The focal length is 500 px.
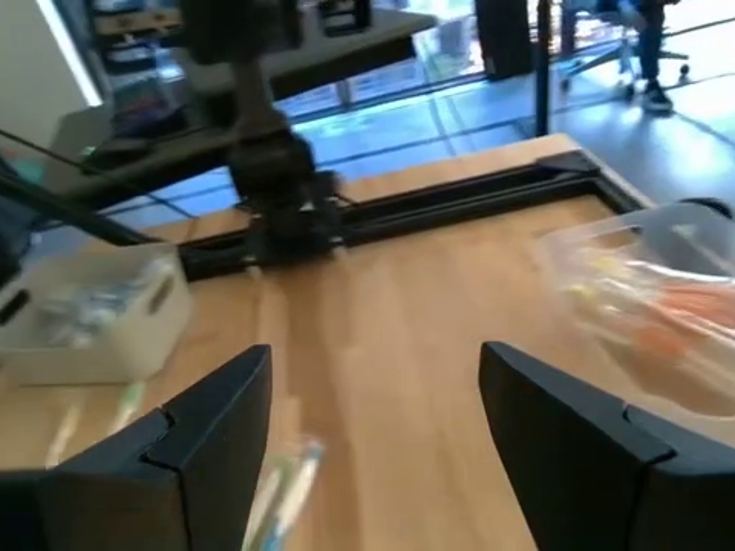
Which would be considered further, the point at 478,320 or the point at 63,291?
the point at 63,291

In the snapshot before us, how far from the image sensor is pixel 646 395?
37.7cm

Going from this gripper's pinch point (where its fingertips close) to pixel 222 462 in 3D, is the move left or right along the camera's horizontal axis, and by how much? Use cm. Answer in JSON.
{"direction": "left", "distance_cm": 2.5}

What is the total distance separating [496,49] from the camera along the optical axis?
10.416 ft

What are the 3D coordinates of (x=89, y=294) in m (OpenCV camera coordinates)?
(-0.278, 0.019, 0.477)

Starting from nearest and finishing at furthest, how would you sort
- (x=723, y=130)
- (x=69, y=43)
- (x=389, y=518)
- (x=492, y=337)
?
(x=389, y=518), (x=492, y=337), (x=723, y=130), (x=69, y=43)

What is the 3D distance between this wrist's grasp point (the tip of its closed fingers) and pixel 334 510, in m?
0.28

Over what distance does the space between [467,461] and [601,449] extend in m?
0.31

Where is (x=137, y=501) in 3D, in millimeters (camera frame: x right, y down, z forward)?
(-22, 22, 47)

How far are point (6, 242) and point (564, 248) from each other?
2.022 ft

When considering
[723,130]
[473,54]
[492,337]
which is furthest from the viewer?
[473,54]

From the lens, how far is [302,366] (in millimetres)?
462

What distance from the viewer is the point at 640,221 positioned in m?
0.43

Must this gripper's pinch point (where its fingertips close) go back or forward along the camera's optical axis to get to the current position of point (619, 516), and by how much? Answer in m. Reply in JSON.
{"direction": "back", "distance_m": 0.045}

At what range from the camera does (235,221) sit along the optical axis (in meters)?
0.71

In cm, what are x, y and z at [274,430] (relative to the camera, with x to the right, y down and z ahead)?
(-7.7, 12.9, 40.7)

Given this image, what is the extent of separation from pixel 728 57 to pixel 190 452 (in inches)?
147.21

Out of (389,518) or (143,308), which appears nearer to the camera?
(389,518)

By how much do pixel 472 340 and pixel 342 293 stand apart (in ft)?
0.51

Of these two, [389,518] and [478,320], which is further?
[478,320]

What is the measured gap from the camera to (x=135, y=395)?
46.5 centimetres

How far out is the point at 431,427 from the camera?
1.262ft

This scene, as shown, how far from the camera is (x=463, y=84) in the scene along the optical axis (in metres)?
3.48

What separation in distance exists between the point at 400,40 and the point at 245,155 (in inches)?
20.63

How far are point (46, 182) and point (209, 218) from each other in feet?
1.05

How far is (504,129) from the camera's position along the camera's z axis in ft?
9.15

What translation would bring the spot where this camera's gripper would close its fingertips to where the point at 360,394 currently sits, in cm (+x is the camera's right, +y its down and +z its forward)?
(-1.0, 8.2, 31.3)
